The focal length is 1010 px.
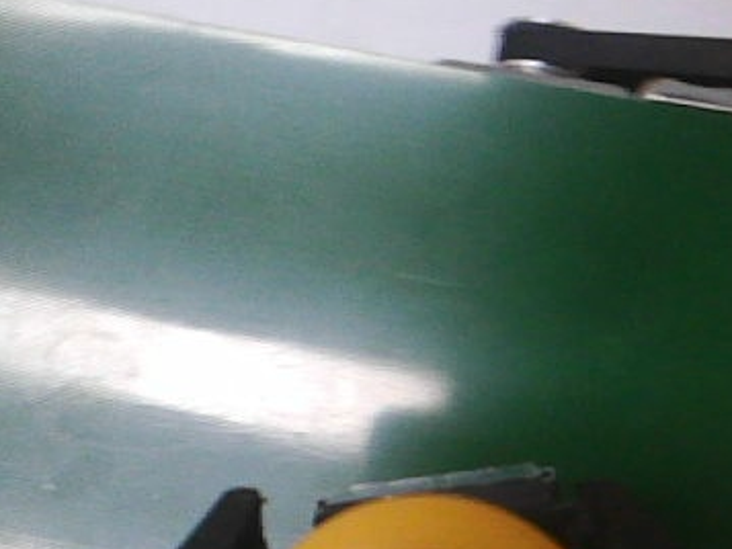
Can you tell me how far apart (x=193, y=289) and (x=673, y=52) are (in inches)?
5.23

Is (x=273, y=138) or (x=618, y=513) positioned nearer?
(x=618, y=513)

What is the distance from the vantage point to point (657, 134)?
235 mm

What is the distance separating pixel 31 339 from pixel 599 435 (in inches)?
5.22

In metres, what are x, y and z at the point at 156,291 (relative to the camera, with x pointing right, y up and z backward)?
(-0.049, -0.004, -0.238)

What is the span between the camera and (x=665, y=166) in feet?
0.765

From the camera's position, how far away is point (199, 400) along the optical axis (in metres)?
0.234

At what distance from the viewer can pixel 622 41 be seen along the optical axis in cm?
25.8

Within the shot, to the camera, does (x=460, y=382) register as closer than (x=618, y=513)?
No

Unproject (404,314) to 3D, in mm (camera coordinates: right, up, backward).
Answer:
(9, -9, -233)

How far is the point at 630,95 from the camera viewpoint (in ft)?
0.777

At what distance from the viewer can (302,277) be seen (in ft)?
0.775

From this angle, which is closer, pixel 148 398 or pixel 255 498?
pixel 255 498

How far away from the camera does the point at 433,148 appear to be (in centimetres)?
23.8

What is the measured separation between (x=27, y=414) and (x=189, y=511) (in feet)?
0.143

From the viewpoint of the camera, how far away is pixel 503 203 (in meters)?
0.235

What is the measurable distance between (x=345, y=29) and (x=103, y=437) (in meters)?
0.155

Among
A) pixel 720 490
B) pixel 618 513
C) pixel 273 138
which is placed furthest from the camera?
pixel 273 138

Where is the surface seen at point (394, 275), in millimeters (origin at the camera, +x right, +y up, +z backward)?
(7, 0, -235)

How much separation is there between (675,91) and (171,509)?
0.499ft

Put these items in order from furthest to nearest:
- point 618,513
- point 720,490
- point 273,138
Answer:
point 273,138, point 720,490, point 618,513

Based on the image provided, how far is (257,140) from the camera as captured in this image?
0.793ft

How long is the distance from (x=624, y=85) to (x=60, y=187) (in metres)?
0.143
